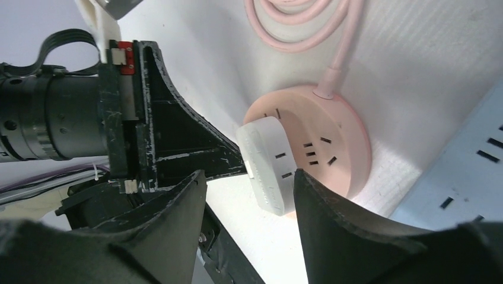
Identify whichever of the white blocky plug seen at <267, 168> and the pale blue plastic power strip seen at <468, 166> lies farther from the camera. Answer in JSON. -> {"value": "white blocky plug"}
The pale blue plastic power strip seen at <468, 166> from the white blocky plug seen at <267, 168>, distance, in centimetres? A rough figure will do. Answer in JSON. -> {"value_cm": 10}
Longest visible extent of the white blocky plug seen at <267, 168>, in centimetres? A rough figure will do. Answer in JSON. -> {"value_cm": 6}
